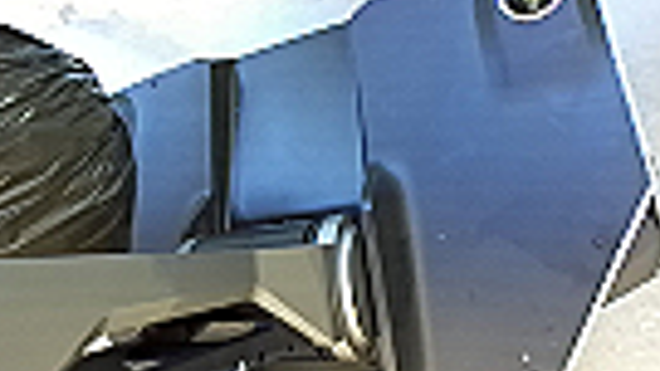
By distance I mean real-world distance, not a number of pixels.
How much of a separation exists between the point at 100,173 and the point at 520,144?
331 mm

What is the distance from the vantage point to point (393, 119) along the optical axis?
16.43 inches

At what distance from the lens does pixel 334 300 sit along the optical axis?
336mm

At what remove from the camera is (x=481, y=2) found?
0.405m

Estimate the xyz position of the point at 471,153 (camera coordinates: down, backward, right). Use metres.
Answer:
(-0.028, -0.387, 0.123)

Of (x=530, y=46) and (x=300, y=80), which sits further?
(x=300, y=80)

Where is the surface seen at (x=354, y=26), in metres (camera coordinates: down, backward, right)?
(-0.166, -0.459, 0.026)

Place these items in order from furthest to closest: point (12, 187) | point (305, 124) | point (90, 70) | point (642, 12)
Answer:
point (642, 12)
point (305, 124)
point (90, 70)
point (12, 187)

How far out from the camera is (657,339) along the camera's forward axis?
1.842 feet

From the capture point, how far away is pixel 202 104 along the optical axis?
20.90 inches

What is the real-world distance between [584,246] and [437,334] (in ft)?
0.443

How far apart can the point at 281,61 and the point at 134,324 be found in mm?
387

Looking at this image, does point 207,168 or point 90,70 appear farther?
point 207,168

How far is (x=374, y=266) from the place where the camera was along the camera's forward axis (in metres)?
0.388

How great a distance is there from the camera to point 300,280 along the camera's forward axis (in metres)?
0.304

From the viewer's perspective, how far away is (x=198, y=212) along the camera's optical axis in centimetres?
49.9

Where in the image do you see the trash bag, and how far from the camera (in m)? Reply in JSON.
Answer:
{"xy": [12, 134], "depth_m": 0.269}

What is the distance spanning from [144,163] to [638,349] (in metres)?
0.662
